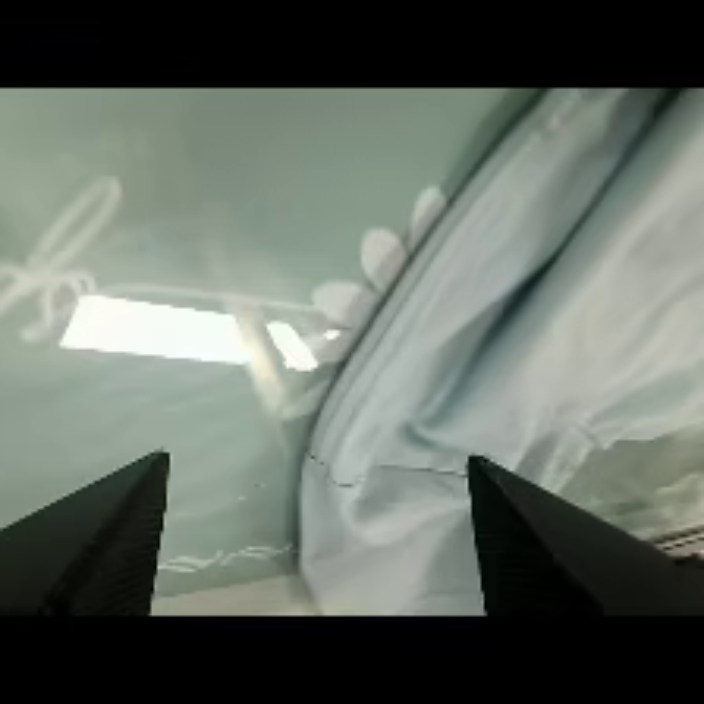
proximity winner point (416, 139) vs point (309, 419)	point (416, 139)
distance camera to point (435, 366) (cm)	28.7
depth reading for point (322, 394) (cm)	27.2
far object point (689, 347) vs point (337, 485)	point (689, 347)
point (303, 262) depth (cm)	22.2
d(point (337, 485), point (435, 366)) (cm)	6.5
